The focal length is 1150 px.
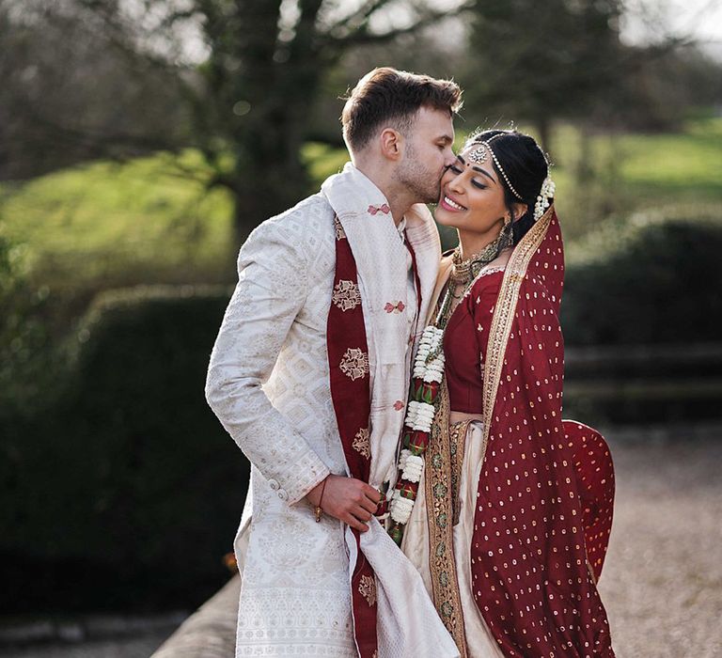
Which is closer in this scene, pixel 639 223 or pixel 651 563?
pixel 651 563

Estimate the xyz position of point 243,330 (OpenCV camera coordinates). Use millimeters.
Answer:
(-308, 4, 3016)

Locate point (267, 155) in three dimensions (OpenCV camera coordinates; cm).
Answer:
(-86, -159, 1052)

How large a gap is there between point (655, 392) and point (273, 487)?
9.06 m

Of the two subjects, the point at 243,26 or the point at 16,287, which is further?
the point at 243,26

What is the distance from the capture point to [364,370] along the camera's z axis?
313cm

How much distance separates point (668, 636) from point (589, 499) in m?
2.60

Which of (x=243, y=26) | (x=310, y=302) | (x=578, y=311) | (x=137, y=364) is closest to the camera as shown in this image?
(x=310, y=302)

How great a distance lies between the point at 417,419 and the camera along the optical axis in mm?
3213

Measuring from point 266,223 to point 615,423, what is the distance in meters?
9.05

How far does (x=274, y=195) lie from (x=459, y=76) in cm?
203

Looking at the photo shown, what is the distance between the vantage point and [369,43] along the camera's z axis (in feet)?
33.9

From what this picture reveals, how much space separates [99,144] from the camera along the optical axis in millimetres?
10602

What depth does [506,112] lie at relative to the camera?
38.1 feet

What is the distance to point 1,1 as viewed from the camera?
34.3 feet

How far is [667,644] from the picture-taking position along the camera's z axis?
5625 millimetres

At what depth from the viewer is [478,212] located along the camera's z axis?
3.32 m

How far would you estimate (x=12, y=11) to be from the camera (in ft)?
34.7

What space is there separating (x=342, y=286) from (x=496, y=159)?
0.60 m

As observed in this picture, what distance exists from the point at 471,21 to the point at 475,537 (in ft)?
27.4

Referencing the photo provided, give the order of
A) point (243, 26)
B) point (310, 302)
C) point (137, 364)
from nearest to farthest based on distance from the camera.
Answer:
point (310, 302) → point (137, 364) → point (243, 26)

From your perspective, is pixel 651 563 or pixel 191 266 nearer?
pixel 651 563

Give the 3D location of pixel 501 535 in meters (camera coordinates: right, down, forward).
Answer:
(0.38, 0.56, 3.13)
